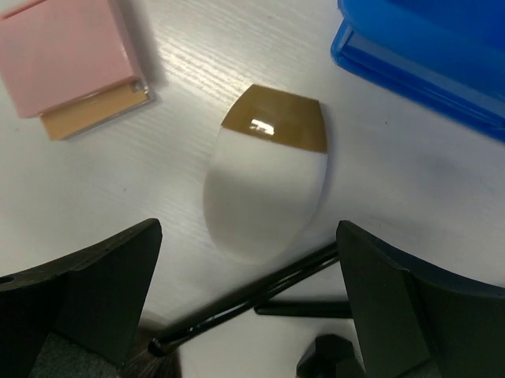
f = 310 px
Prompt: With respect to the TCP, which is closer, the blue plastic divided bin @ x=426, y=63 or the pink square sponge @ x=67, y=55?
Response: The blue plastic divided bin

